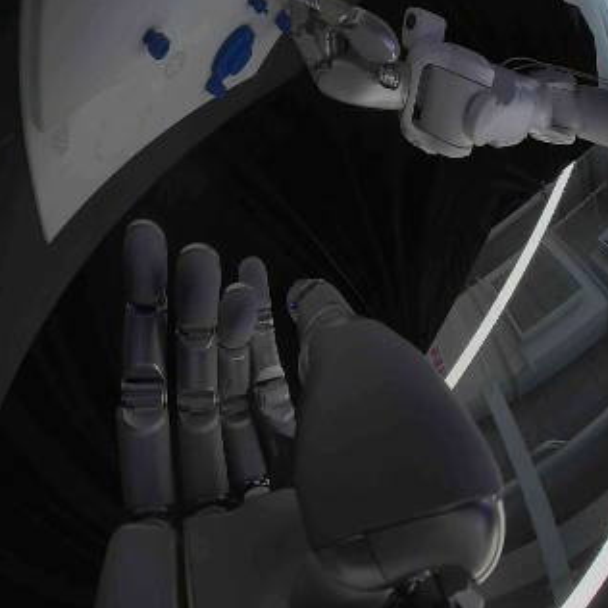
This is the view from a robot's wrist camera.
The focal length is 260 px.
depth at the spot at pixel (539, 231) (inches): 52.8
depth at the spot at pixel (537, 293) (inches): 62.8
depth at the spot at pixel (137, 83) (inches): 6.0
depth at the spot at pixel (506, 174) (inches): 37.7
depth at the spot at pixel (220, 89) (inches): 10.7
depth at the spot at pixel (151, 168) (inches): 11.8
